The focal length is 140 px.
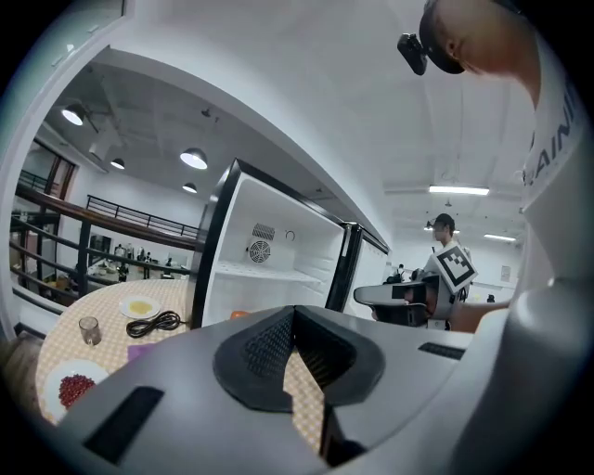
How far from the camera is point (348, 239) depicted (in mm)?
426

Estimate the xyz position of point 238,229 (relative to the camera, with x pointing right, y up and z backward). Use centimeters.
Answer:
(-17.5, 2.5, -40.6)

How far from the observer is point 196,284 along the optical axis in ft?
0.616

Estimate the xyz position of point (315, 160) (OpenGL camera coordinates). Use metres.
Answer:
(0.201, 0.817, -1.352)

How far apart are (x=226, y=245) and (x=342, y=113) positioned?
2365mm

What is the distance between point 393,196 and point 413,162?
1.204 m

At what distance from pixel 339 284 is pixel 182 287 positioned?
2.323 ft

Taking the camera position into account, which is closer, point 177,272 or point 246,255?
point 246,255

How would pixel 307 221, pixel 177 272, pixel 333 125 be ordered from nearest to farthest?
pixel 307 221, pixel 177 272, pixel 333 125

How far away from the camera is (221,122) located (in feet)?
5.871

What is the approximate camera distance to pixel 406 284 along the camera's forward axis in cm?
16.5

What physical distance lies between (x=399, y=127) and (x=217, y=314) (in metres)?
2.969

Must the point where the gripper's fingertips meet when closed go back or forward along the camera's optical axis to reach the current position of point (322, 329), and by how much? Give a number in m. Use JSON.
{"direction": "back", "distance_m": 0.036}

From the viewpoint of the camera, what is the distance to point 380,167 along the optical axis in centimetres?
258.4

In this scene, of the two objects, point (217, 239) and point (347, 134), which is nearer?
point (217, 239)

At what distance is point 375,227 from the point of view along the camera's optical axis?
2.922m

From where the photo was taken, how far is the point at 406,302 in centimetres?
15.2

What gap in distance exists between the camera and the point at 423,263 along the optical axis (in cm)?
415.9

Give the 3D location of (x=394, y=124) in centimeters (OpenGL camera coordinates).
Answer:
(153.6, 175.9, -154.9)

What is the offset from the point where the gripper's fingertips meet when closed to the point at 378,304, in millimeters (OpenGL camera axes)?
(113, -45, -67)

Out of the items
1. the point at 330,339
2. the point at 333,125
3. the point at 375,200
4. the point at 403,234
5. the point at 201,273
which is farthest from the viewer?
the point at 403,234

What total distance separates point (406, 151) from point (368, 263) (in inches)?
111.88

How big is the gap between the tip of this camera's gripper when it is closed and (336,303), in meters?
0.363

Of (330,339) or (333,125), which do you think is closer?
(330,339)

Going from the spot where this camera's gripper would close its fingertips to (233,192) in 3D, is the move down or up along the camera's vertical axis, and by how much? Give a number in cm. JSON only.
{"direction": "up", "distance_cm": 12.6}

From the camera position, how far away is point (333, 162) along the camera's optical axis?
1608 mm

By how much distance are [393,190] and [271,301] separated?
394.6cm
